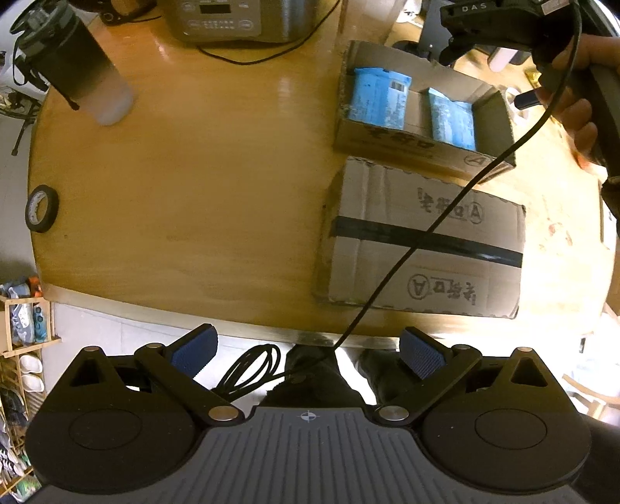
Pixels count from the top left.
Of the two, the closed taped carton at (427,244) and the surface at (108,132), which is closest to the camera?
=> The closed taped carton at (427,244).
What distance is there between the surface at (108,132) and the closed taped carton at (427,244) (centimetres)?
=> 43.8 centimeters.
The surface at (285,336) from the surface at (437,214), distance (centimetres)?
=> 20.3 centimeters.
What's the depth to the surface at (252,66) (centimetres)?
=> 33.6 centimeters.
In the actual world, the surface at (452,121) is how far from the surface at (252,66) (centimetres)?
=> 28.6 centimeters.
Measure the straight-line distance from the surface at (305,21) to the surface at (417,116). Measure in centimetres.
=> 20.6 centimeters.
